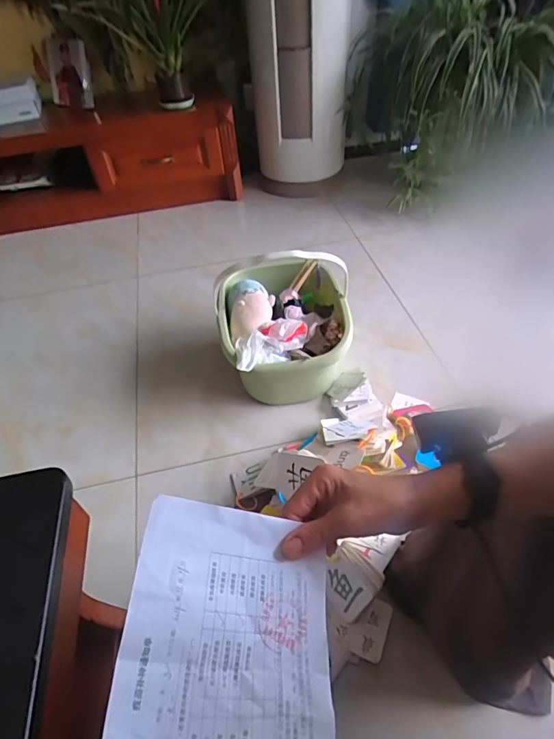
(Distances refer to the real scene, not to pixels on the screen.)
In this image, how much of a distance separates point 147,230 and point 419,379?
1088mm

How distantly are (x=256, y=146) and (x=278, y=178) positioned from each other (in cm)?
14.6

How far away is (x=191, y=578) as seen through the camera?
31.0 centimetres

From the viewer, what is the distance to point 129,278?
1.430 meters

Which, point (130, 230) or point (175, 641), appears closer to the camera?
point (175, 641)

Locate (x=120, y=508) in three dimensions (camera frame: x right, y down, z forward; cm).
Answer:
(-32.6, 28.8, 91.2)

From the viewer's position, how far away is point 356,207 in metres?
1.611

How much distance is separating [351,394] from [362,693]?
570mm

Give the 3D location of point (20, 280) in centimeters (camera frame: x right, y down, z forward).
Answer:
(-83.4, -29.0, 142.6)

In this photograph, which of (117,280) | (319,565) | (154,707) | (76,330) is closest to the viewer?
(154,707)

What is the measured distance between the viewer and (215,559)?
0.325 meters

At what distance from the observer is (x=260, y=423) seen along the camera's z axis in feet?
3.478

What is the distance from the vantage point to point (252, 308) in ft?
3.291

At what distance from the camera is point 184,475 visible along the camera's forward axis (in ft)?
3.156

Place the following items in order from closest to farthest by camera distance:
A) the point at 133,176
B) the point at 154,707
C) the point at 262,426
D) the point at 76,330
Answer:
the point at 154,707, the point at 262,426, the point at 76,330, the point at 133,176

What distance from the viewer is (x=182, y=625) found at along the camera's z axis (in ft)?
0.962

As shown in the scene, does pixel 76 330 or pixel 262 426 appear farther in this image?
pixel 76 330

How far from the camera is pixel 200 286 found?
1.423 meters

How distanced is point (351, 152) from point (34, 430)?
160.4cm

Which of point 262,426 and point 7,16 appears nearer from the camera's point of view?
point 262,426

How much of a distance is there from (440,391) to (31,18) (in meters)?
1.734

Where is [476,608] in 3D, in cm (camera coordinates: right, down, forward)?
(26.4, 31.7, 58.2)

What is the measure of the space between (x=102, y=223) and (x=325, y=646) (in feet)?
5.290
